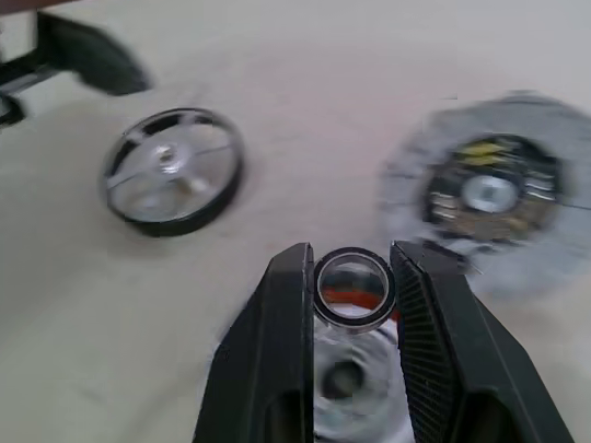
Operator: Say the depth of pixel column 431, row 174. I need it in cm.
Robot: 16 centimeters
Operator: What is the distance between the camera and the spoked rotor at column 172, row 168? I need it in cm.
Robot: 26 centimeters
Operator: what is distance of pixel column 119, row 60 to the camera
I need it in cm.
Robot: 20 centimeters
